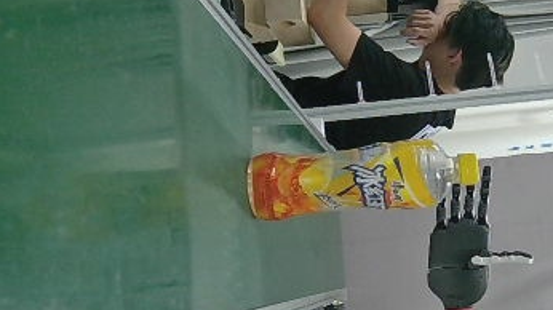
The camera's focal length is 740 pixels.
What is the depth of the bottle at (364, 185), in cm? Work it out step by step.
True span: about 5.7 cm
Endpoints: (361, 150), (366, 207)
Span in pixels = sqrt((366 - 361)^2 + (207 - 150)^2) = 57 px
Distance = focal length * true span / span in pixels = 740 * 5.7 / 57 = 74.0 cm
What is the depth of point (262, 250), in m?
0.735
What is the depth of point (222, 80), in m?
0.640
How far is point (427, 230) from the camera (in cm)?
169.2
